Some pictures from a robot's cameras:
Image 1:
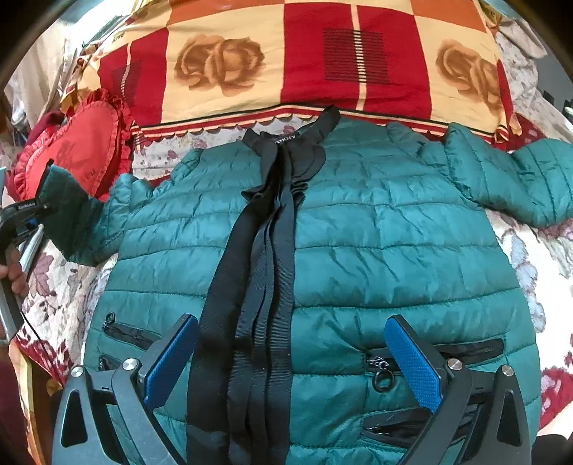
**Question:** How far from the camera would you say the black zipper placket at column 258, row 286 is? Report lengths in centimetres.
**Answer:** roughly 15.9 centimetres

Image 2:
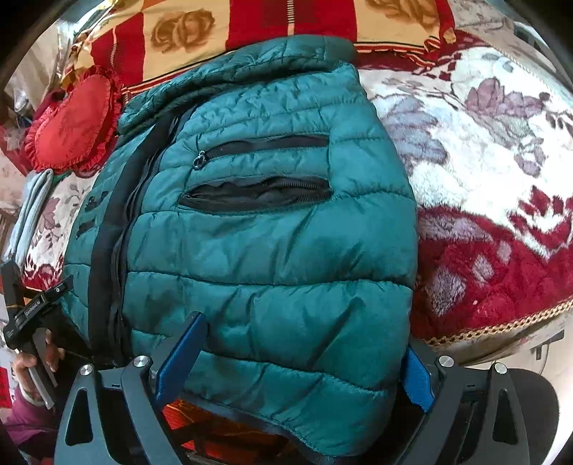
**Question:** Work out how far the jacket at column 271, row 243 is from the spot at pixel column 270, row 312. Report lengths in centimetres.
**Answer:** roughly 3.5 centimetres

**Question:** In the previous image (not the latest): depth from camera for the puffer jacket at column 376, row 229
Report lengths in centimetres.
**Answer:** roughly 16.6 centimetres

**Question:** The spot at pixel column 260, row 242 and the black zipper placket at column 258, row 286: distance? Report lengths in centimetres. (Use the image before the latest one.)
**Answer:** roughly 3.9 centimetres

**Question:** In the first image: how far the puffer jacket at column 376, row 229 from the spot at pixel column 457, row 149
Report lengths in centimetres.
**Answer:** roughly 16.8 centimetres

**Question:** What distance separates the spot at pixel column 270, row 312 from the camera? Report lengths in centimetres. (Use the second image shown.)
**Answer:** roughly 10.3 centimetres

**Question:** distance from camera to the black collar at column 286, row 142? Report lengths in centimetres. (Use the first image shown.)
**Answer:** roughly 30.8 centimetres

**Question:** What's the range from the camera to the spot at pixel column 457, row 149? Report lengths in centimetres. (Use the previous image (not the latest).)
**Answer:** roughly 18.2 centimetres

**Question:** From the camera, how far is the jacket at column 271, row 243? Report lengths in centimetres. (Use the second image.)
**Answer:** roughly 11.4 centimetres

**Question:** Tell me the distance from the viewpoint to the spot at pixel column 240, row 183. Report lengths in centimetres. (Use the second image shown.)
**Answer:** roughly 13.8 centimetres

